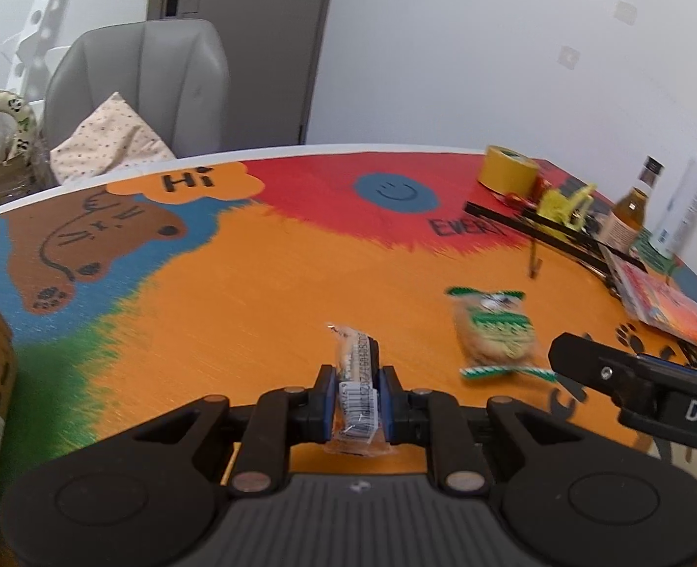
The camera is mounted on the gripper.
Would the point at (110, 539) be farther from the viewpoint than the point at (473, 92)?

No

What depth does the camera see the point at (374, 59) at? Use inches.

About 50.1 inches

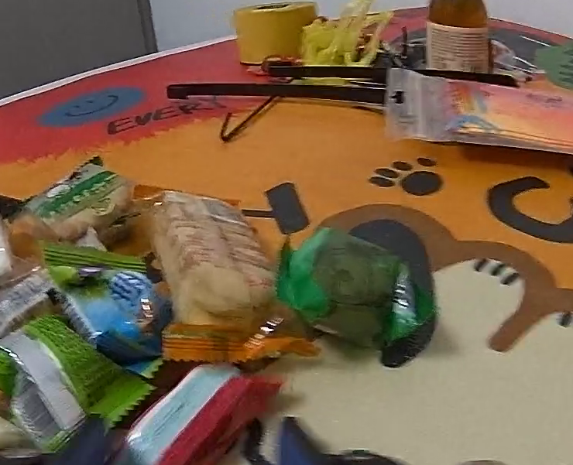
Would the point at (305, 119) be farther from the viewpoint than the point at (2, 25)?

No

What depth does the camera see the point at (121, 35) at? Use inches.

About 77.0 inches

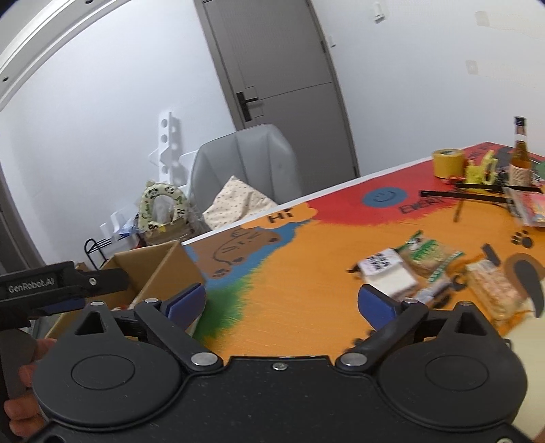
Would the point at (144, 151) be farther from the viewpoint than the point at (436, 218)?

Yes

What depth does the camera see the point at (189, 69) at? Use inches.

About 62.0 inches

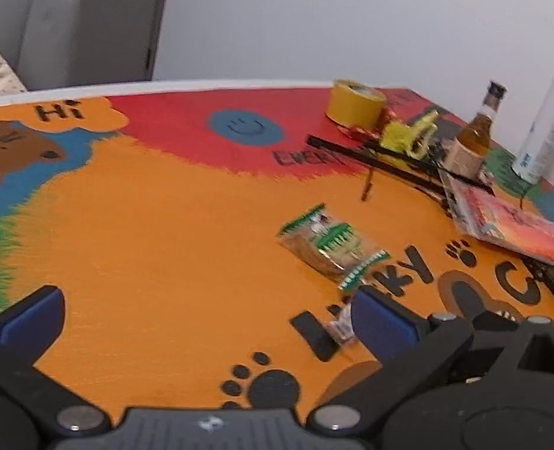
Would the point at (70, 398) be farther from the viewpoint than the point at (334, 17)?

No

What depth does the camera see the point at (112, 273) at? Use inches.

About 11.5 inches

